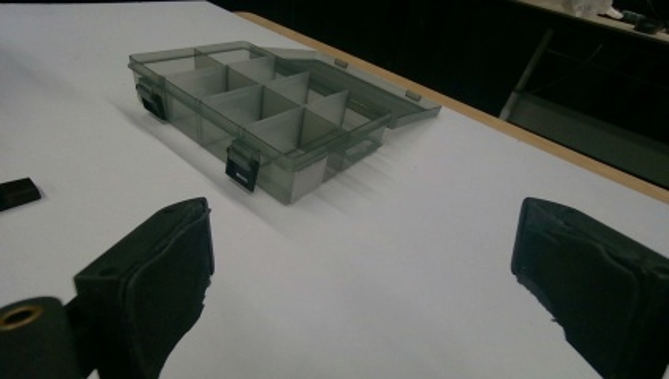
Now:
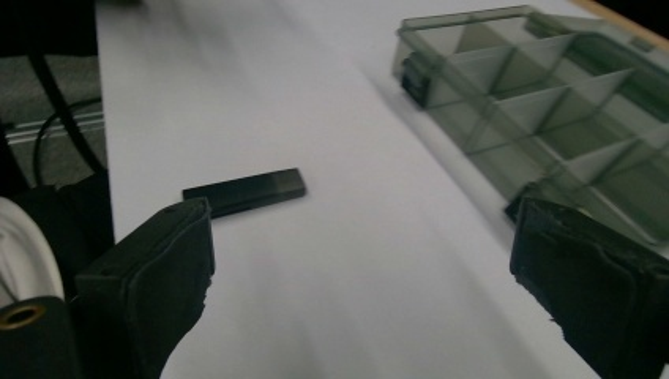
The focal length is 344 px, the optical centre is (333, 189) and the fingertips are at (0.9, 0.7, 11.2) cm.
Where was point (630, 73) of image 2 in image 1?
[309, 74]
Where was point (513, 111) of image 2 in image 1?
[221, 106]
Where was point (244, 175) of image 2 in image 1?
out of view
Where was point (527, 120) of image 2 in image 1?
[242, 113]
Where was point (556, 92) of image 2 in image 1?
[253, 90]
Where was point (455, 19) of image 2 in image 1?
[182, 53]
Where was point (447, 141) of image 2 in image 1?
[188, 141]
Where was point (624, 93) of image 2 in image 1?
[314, 89]
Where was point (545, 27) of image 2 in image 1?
[259, 54]
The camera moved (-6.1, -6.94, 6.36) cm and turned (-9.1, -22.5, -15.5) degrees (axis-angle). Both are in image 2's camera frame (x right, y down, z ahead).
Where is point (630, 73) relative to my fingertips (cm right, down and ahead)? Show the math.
In image 1: (309, 74)
Lens distortion: small
Corrected for the turn = (309, 74) rotated by (9.1, 22.5, 15.5) degrees = (496, 15)
Disparity in x = 496 - 630 = -134 px
Pixels from centre = 496 - 333 = 163 px
Depth = (focal length × move right - pixels from centre × move ahead) / disparity = (344 × (-6.1) - 163 × 6.36) / (-134) = (-2098.4 - 1036.68) / (-134) = -3135.08 / (-134) = 23.4 cm
Right of the camera ≈ 20.4 cm
Down from the camera ≈ -7.9 cm
Offset = (right, down, depth) - fingertips = (20.4, -7.9, 23.4) - (0.9, 0.7, 11.2) = (19.5, -8.6, 12.2) cm
If I closed now, would that point be between the fingertips? no
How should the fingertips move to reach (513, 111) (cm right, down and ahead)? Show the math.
In image 1: (221, 106)
Lens distortion: small
Corrected for the turn = (221, 106) rotated by (9.1, 22.5, 15.5) degrees = (390, 40)
Disparity in x = 390 - 513 = -123 px
Pixels from centre = 390 - 333 = 57 px
Depth = (focal length × move right - pixels from centre × move ahead) / disparity = (344 × (-6.1) - 57 × 6.36) / (-123) = (-2098.4 - 362.52) / (-123) = -2460.92 / (-123) = 20.0 cm
Right of the camera = (x - centre x) × depth / focal length = (513 - 333) × 20.0 / 344 = 10.5 cm
Down from the camera = (y - centre y) × depth / focal length = (111 - 189) × 20.0 / 344 = -4.5 cm
Offset = (right, down, depth) - fingertips = (10.5, -4.5, 20.0) - (0.9, 0.7, 11.2) = (9.6, -5.2, 8.8) cm
If I closed now, would that point be between the fingertips? no
